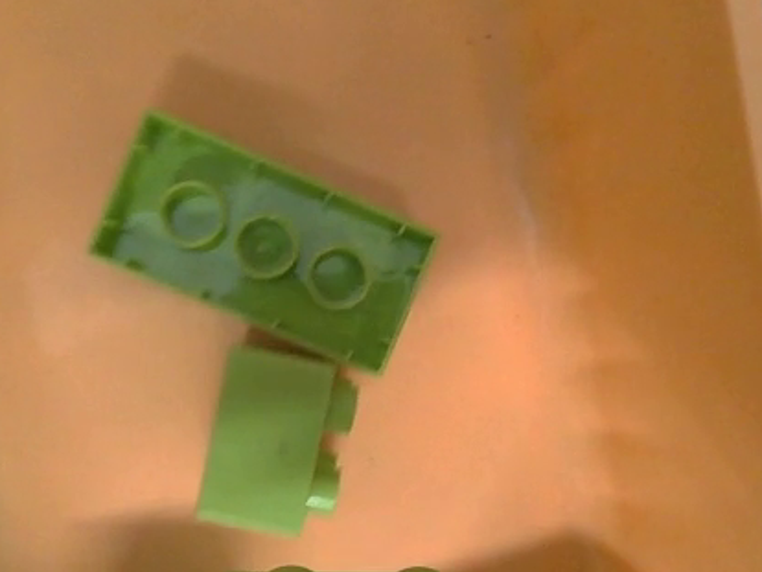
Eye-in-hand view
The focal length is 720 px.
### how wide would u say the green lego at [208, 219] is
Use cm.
3.0 cm

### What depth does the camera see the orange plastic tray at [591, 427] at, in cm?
15.6 cm

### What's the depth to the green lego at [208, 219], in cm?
14.4 cm

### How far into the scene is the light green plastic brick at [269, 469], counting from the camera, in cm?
12.7 cm

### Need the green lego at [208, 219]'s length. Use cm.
6.3 cm

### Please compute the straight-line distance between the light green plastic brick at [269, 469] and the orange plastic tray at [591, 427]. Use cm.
7.3 cm

